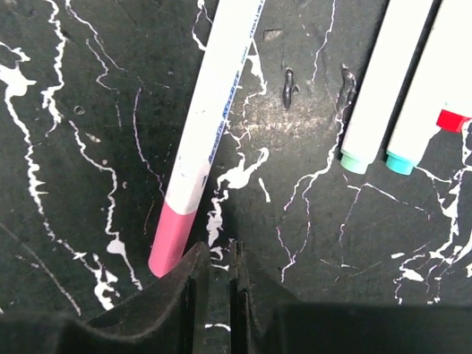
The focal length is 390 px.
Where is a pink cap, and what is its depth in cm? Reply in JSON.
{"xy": [175, 224], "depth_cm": 14.3}
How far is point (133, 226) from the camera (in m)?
0.15
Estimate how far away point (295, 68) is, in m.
0.13
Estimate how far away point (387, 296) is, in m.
0.19
